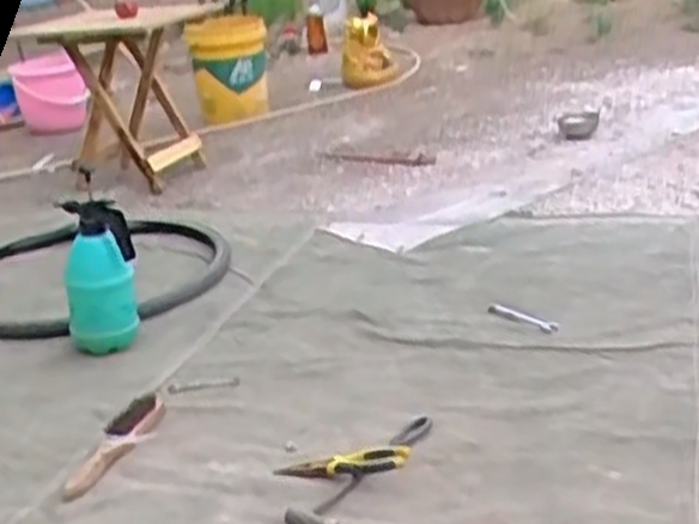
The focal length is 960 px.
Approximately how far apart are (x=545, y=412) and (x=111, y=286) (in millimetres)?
796

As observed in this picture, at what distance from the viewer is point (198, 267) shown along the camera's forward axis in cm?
214.0

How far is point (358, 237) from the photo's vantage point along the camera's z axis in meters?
2.362

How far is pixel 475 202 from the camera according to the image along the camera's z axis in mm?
2517

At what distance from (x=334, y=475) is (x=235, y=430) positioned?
231mm

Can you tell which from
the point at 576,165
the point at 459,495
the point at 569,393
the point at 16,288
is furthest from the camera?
the point at 576,165

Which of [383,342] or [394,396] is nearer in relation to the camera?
[394,396]

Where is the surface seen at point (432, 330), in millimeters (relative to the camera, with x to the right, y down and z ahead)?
(153, 127, 1765)

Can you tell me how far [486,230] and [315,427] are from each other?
0.969m

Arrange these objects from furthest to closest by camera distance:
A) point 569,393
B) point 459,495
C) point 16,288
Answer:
point 16,288 > point 569,393 > point 459,495

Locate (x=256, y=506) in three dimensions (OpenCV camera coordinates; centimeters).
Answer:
(-12.3, 32.6, 127.8)

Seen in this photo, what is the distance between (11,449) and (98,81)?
146.9 cm

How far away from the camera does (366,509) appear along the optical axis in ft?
4.172

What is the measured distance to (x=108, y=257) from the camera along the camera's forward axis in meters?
1.706

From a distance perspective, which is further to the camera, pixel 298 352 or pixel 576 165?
pixel 576 165

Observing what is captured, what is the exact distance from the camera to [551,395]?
4.897 ft

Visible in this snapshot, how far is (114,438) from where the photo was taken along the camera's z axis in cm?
145.4

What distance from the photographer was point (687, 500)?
1200 mm

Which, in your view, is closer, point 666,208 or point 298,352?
point 298,352

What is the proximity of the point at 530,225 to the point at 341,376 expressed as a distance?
2.905 feet

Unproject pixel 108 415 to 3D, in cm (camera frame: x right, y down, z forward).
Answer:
(-38.6, 24.6, 153.8)

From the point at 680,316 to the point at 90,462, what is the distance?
39.68 inches

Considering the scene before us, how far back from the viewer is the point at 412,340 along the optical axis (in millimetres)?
1740
